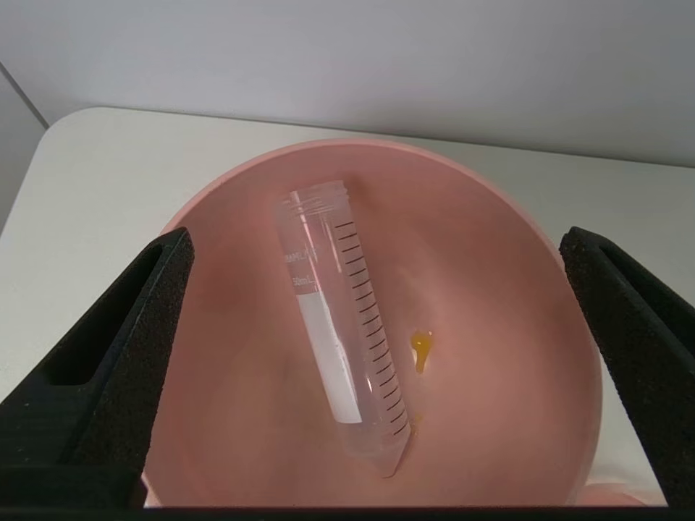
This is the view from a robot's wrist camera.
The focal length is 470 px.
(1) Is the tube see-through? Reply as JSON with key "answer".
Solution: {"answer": "yes"}
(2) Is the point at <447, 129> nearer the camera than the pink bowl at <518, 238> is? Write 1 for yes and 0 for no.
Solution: 0
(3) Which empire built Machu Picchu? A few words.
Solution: The Inca Empire
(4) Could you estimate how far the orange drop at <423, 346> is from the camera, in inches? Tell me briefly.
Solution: From the lens, the orange drop at <423, 346> is about 8.4 inches away.
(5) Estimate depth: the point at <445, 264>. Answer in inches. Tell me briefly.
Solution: The point at <445, 264> has a depth from the camera of 8.0 inches.
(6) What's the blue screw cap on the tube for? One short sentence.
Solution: The tube has no cap on it; its threaded end is open.
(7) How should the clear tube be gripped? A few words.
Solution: Gently, across its sides
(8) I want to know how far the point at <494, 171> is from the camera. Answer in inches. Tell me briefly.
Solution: From the lens, the point at <494, 171> is about 10.5 inches away.
